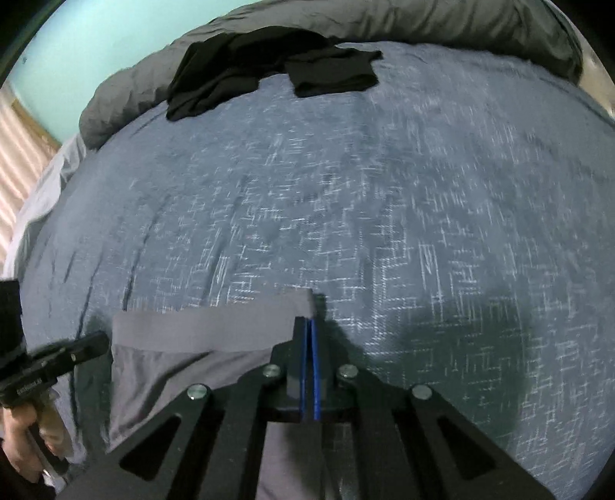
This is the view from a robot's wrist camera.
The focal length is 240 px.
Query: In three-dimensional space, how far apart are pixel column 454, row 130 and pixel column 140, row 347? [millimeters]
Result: 334
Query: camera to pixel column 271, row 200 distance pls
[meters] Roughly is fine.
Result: 0.18
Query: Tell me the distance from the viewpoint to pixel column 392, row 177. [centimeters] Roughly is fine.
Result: 16
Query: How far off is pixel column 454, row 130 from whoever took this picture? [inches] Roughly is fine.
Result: 7
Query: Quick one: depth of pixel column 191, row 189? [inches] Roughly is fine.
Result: 9
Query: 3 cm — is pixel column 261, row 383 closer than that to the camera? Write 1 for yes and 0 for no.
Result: 0
